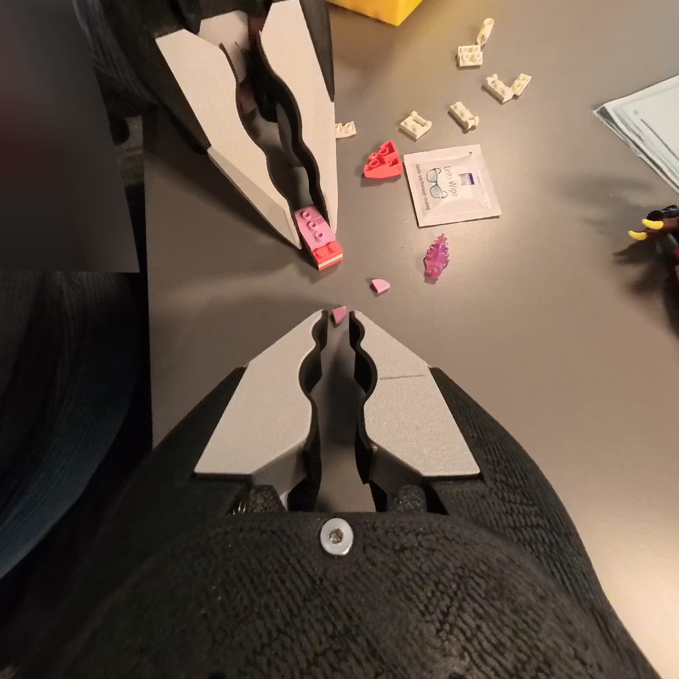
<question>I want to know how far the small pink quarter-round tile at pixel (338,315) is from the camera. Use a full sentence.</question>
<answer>From the viewpoint of this photo, the small pink quarter-round tile at pixel (338,315) is 160 mm away.</answer>
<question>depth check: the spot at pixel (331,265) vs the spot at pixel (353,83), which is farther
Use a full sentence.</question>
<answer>Between the spot at pixel (353,83) and the spot at pixel (331,265), the one that lies farther from the camera is the spot at pixel (353,83).</answer>
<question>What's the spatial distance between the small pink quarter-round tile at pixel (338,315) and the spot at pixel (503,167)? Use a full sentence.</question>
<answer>The 3D distance between the small pink quarter-round tile at pixel (338,315) and the spot at pixel (503,167) comes to 146 mm.</answer>
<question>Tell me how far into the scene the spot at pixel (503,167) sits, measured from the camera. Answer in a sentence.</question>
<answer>The distance from the camera to the spot at pixel (503,167) comes out to 184 mm.</answer>
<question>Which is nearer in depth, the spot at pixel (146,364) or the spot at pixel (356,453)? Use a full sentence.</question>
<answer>Comparing how far the spot at pixel (146,364) and the spot at pixel (356,453) are from the camera, the nearer is the spot at pixel (356,453).</answer>
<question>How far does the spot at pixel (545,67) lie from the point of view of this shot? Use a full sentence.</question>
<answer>The camera sees the spot at pixel (545,67) at a depth of 207 mm.</answer>
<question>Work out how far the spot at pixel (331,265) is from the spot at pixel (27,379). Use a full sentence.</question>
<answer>distance from the spot at pixel (331,265) to the spot at pixel (27,379) is roughly 191 mm</answer>
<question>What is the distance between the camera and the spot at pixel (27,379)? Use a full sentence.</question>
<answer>The distance from the camera to the spot at pixel (27,379) is 167 mm.</answer>
